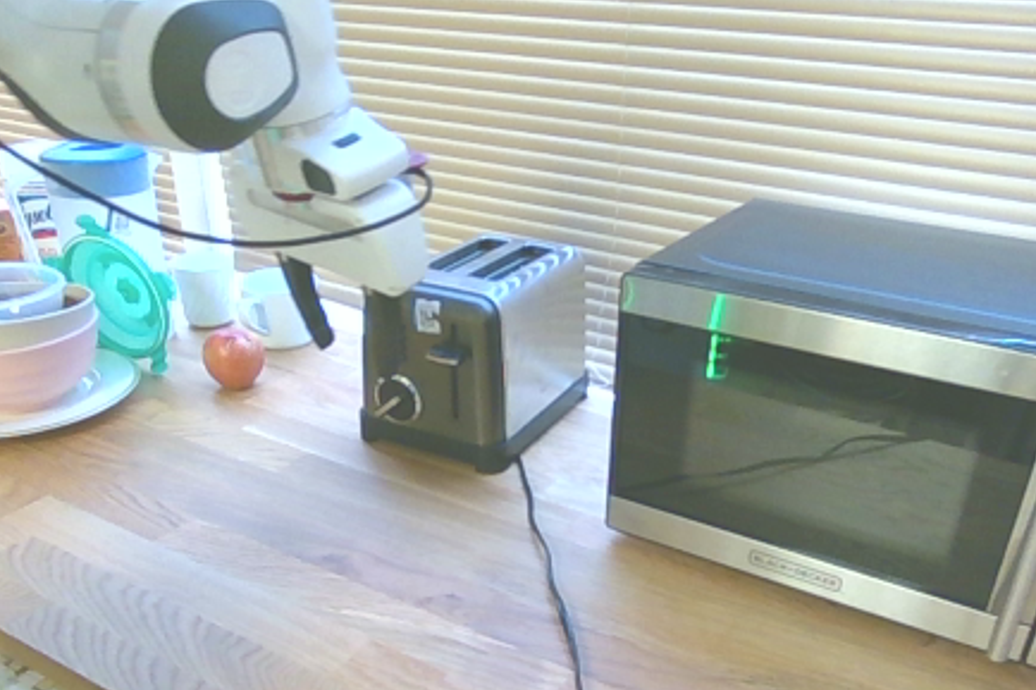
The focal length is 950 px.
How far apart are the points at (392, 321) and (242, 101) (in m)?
0.219
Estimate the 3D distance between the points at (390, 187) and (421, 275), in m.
0.066
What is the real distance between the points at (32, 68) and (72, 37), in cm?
3.9
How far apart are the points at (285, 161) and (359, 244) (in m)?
0.075
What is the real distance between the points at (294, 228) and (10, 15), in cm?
23.0
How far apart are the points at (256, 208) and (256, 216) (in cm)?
0.8
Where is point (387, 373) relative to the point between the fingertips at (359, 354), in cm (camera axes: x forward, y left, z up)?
-3.5, -3.0, -2.0
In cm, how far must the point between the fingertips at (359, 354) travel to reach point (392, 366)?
5.0
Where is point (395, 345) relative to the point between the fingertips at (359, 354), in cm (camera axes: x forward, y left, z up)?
-4.7, -3.7, 0.1
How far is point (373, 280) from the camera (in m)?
0.705
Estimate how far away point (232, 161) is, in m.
0.747
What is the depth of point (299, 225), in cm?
73.3
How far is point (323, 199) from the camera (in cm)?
67.1
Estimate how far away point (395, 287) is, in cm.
69.2
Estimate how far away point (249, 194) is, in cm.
76.2
